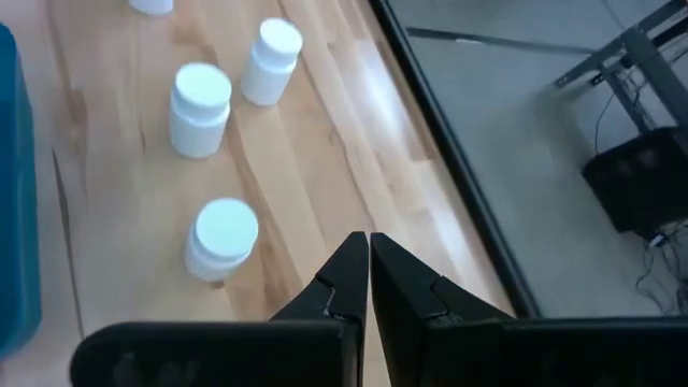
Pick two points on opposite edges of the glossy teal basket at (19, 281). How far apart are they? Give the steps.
Actual size ≈ 15.8 cm
Edges: (20, 63), (20, 346)
Apparent size = 346 - 63 = 283 px
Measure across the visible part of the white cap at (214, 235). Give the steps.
Actual size ≈ 3.5 cm
Edges: (194, 224), (248, 255)
Apparent size = sqrt((248 - 194)^2 + (255 - 224)^2) = 62 px
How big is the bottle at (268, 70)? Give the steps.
Actual size ≈ 7.8 cm
Edges: (257, 104), (286, 21)
Apparent size = sqrt((286 - 257)^2 + (104 - 21)^2) = 88 px
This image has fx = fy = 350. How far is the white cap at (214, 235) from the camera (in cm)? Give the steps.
Depth = focal length * actual size / apparent size = 350 * 3.5 / 62 = 19.8 cm
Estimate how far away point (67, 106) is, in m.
0.254
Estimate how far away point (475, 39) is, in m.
2.366
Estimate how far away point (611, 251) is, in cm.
209.4
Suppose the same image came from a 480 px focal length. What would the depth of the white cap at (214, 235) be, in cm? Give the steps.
Depth = focal length * actual size / apparent size = 480 * 3.5 / 62 = 27.1 cm
